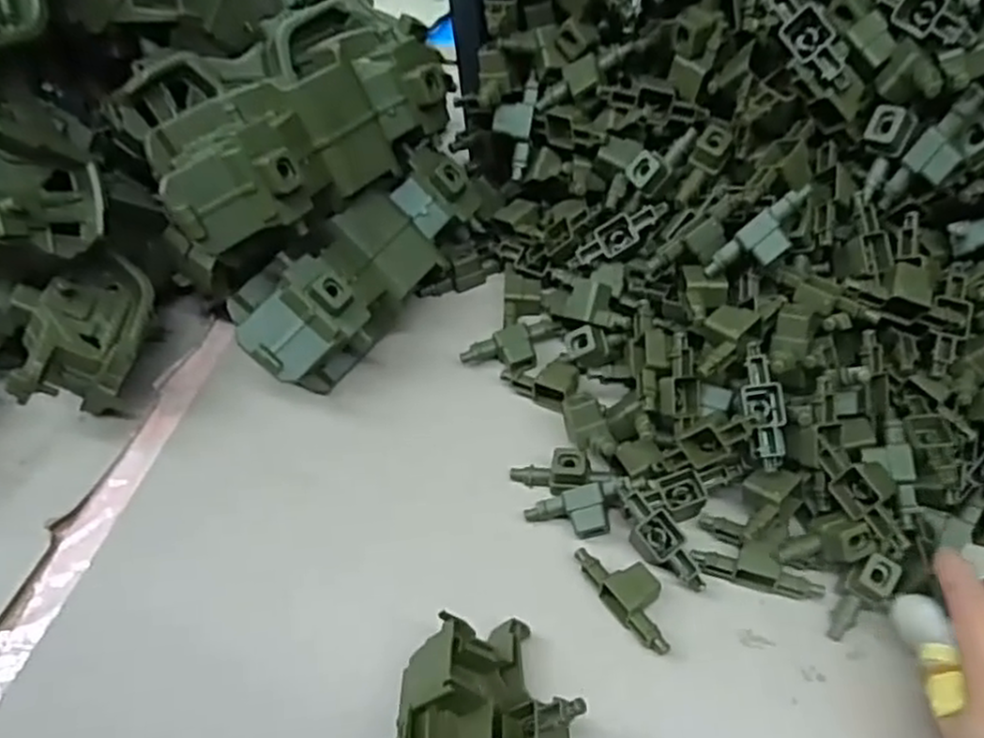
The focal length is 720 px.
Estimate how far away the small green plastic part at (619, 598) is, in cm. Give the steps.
Edge pixels: (579, 548), (668, 652)
Real size ≈ 7.1 cm
Apparent size = sqrt((668 - 579)^2 + (652 - 548)^2) = 137 px
Distance = focal length * real size / apparent size = 720 * 7.1 / 137 = 37.3 cm
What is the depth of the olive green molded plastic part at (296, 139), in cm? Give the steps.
Edge pixels: (163, 208), (438, 58)
Real size ≈ 17.7 cm
Apparent size = sqrt((438 - 163)^2 + (208 - 58)^2) = 313 px
Distance = focal length * real size / apparent size = 720 * 17.7 / 313 = 40.7 cm
